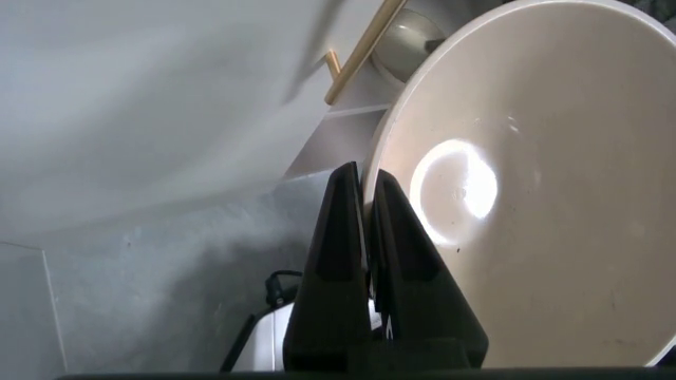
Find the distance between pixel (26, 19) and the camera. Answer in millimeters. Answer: ~135 mm
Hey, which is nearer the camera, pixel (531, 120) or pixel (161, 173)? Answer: pixel (531, 120)
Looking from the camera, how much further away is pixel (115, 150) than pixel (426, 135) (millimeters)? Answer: ~123 mm
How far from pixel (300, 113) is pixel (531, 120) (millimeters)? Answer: ~214 mm
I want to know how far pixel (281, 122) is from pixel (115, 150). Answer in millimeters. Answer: ~144 mm
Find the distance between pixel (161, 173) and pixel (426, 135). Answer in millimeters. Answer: ~313 mm
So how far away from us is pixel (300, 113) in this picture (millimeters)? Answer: ~331 mm
